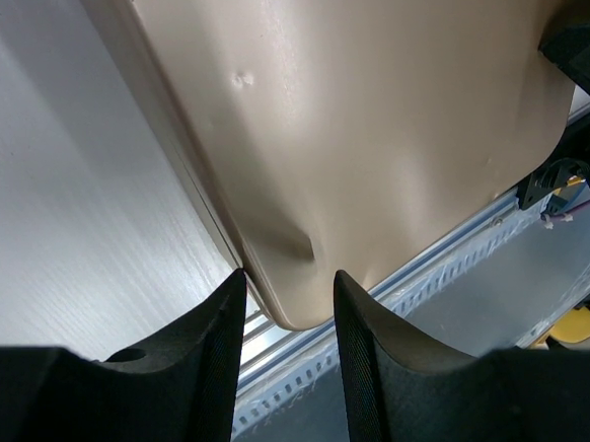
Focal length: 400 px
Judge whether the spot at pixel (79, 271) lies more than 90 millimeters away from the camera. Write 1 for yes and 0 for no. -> 1
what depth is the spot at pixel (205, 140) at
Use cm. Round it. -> ~11 centimeters
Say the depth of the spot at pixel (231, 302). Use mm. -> ~108 millimeters
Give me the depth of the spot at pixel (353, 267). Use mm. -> ~164 millimeters
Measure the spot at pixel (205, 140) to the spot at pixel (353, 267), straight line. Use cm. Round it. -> ~8 centimeters
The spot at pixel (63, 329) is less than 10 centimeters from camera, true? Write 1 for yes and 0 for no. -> 0
